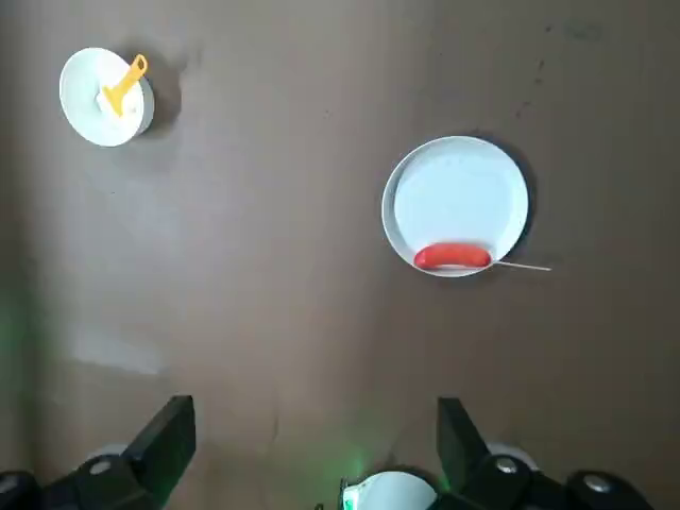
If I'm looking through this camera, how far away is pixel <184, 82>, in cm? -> 54.7 centimeters.
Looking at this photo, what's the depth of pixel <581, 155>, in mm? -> 504 millimeters.
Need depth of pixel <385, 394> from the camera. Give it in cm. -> 64.4 centimeters.
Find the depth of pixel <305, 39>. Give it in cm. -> 51.1 centimeters.
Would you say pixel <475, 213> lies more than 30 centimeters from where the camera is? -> Yep.
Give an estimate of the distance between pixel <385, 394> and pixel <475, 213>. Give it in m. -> 0.312 meters.
